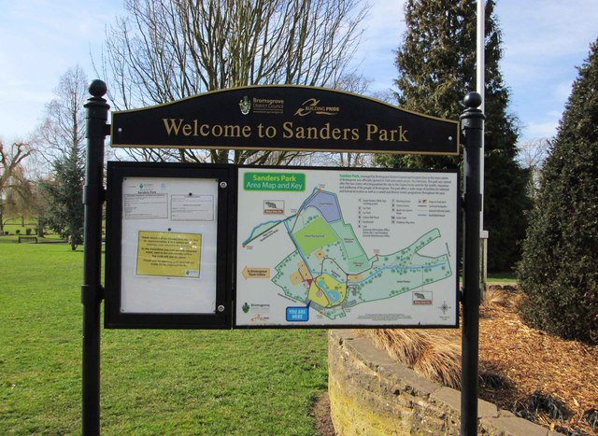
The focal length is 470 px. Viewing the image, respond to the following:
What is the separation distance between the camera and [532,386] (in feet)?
12.1

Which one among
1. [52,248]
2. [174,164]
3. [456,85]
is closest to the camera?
[174,164]

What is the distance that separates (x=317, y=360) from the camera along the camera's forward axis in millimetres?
6352

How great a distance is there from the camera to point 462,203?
288 centimetres

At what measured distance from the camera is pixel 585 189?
4.54 m

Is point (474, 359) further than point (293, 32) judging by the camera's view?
No

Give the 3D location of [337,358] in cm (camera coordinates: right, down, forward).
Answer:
(37, 136, 449)

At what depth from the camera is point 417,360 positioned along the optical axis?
387cm

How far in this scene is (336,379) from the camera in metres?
4.41

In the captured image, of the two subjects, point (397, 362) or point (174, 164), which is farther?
point (397, 362)

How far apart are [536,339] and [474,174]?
8.95ft

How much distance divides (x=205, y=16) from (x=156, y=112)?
9598 millimetres

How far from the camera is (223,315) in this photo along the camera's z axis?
275 cm

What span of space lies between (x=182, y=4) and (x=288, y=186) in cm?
1024

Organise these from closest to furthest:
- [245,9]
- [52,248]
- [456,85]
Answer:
[245,9] → [456,85] → [52,248]

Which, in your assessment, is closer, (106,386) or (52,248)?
(106,386)

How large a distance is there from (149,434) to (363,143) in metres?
3.09

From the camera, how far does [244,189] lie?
2775 mm

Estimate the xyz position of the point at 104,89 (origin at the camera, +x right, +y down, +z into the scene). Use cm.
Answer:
(-115, -76, 276)

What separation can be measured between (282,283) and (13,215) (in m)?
65.0

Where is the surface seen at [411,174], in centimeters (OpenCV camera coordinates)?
(68, -27, 283)

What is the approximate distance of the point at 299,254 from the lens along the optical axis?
110 inches

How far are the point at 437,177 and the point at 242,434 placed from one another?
9.18ft
